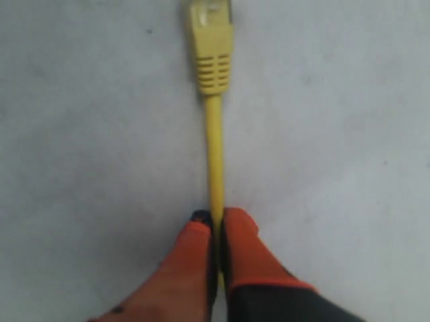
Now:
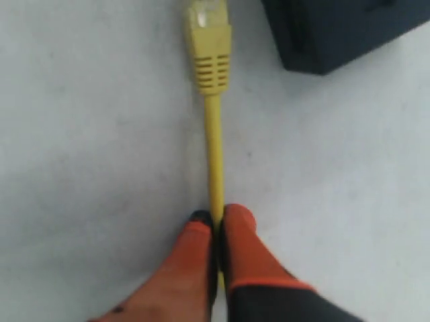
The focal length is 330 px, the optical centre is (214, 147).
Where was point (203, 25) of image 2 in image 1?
moved
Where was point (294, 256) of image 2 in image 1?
[244, 170]
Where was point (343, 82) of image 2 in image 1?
out of view
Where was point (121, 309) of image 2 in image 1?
on the gripper
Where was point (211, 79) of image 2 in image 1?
moved
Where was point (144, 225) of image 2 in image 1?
[35, 148]
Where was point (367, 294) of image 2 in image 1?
[351, 209]
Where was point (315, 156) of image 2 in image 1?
[242, 39]
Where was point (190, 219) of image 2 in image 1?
on the gripper
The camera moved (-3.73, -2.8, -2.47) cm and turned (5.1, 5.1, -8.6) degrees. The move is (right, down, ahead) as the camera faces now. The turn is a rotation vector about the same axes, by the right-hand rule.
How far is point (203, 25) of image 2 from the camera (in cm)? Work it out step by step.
Match in image 1: it moved, so can't triangulate
Estimated depth ≈ 9.0 cm
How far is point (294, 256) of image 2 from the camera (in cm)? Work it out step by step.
Match in image 1: (244, 170)
Lens distortion: small
Without the rotation = (244, 170) rotated by (-5.1, -5.1, 8.6) degrees = (209, 202)
Parallax in x = 209 − 294 = -85 px
Pixels from centre = 209 − 214 = -5 px
Depth = (focal length × move right − pixels from centre × move ahead) ÷ parallax = (330 × (-3.73) − (-5) × (-2.47)) ÷ (-85) = (-1230.9 − 12.35) ÷ (-85) = -1243.25 ÷ (-85) = 14.6 cm
